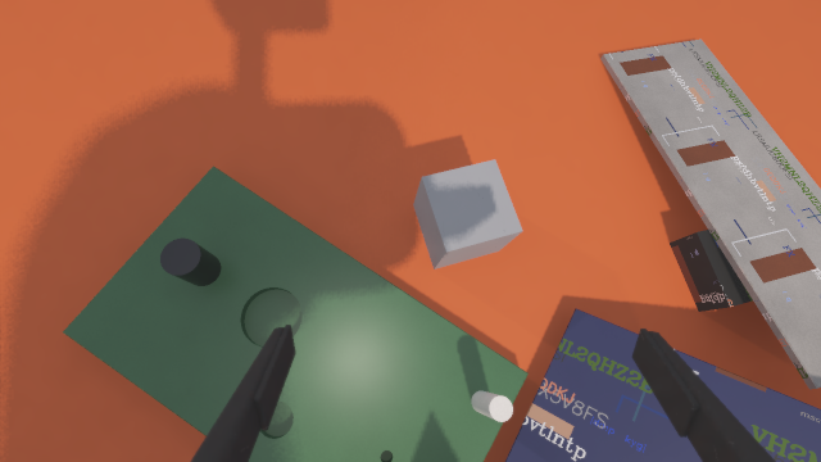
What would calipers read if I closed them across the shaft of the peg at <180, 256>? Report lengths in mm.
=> 15 mm
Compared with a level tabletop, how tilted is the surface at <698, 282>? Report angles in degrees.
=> 90°
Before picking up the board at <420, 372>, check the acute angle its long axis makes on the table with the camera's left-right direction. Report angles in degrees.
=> 33°
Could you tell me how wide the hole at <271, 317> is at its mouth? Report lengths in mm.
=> 25 mm
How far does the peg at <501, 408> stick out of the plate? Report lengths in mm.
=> 28 mm
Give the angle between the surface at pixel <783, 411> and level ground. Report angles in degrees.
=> 28°
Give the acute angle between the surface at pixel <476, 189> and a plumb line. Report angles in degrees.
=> 90°
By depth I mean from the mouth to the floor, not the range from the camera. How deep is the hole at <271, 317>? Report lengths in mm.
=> 6 mm
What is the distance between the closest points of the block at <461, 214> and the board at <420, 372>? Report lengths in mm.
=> 19 mm
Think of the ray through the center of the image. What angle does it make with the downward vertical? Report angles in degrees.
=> 18°
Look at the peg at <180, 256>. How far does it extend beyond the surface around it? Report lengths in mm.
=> 24 mm
